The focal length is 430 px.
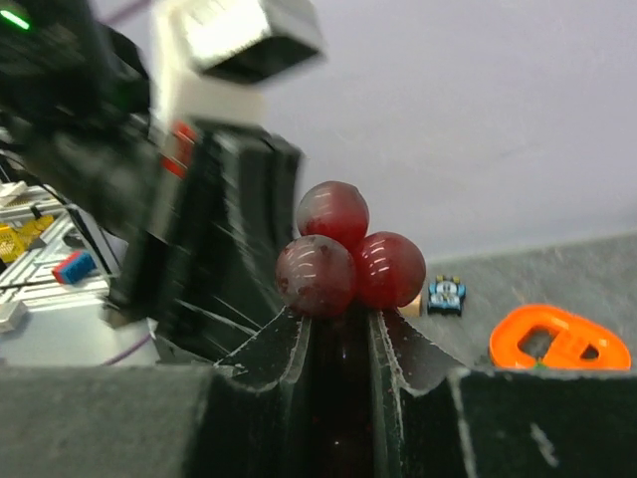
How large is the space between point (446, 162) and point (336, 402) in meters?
0.641

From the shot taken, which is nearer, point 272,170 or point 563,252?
point 272,170

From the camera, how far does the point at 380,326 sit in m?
0.100

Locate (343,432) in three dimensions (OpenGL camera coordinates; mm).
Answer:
(6, -48, -106)

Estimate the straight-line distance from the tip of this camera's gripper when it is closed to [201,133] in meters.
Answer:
0.079

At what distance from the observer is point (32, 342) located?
28.31 inches

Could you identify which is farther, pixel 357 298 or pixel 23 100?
pixel 23 100

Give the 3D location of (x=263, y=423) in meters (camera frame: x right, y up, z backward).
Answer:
(-0.006, -0.020, -0.047)

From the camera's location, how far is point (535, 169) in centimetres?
69.6

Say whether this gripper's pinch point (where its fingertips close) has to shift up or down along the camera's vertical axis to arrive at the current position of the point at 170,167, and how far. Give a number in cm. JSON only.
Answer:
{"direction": "up", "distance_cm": 4.5}

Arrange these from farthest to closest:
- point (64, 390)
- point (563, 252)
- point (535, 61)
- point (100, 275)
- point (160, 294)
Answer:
point (100, 275) > point (563, 252) > point (535, 61) > point (160, 294) > point (64, 390)

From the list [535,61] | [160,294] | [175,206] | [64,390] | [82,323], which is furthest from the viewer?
[82,323]

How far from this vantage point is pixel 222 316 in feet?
0.649

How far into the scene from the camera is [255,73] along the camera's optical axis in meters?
0.175

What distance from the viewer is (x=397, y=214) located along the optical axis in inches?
29.32

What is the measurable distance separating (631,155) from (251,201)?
756 mm

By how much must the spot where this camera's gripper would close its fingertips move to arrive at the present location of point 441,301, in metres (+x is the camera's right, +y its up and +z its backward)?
(0.168, -0.072, -0.457)

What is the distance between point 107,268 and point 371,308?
77.0 cm

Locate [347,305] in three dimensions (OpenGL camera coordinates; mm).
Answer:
(8, -17, -111)

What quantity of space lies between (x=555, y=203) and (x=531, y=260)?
0.137 m

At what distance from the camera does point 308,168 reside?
27.64 inches

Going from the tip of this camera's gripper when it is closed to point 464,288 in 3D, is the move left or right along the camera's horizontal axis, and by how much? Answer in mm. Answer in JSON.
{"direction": "right", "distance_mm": 206}

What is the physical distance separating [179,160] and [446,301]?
510mm

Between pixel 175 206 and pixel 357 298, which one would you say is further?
pixel 175 206

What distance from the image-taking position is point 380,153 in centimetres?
68.5

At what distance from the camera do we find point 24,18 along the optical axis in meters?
0.168

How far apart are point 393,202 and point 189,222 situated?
58.4 cm
